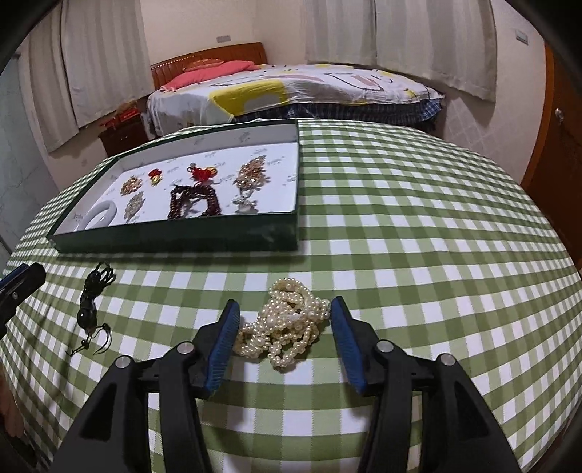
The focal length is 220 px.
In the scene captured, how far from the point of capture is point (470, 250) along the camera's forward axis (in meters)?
0.14

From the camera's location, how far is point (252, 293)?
5.49 inches

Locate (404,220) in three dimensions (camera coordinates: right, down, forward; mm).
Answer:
(105, -26, 172)

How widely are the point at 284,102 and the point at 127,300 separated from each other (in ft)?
2.01

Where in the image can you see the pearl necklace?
(287,324)

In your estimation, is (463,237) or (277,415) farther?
(463,237)

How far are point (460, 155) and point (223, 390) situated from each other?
460mm

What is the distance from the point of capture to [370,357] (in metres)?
0.07

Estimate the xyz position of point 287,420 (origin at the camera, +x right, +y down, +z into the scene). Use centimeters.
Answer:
(0.2, 8.4, 8.7)

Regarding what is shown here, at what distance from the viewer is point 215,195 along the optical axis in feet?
0.66

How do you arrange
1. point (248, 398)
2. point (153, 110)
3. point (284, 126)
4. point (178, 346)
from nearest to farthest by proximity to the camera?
1. point (178, 346)
2. point (248, 398)
3. point (284, 126)
4. point (153, 110)

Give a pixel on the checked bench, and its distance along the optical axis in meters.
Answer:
(418,218), 0.173 meters

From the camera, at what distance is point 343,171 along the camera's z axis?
9.10 inches

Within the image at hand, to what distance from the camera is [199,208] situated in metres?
0.20

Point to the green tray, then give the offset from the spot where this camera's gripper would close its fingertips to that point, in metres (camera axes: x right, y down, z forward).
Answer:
[182, 236], offset (-0.076, -0.046, 0.024)

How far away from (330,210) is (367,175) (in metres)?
0.08

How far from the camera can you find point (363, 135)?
0.30 meters

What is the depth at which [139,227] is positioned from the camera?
145mm

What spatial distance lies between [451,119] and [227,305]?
1.69 metres

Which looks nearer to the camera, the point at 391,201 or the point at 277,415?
the point at 277,415
